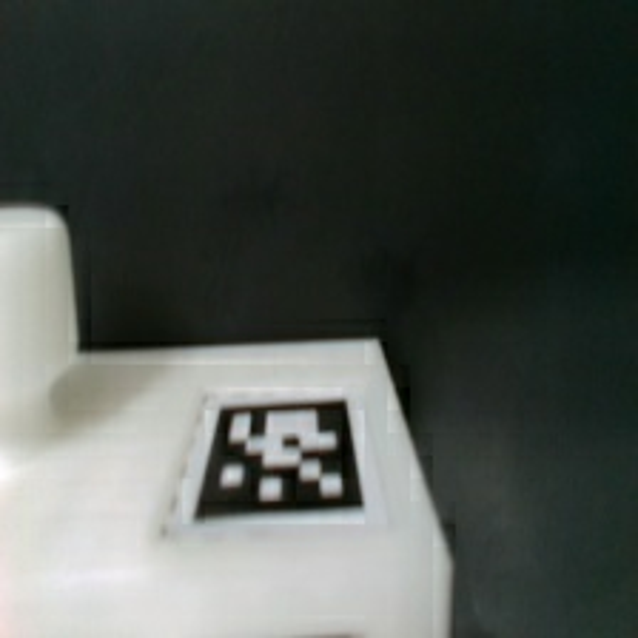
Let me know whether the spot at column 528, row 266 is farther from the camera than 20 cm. no
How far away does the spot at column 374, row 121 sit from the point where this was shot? Close to 8.4 cm.
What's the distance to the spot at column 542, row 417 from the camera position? 9.6 cm from the camera.
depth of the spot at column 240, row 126 Maybe 8.3 cm.
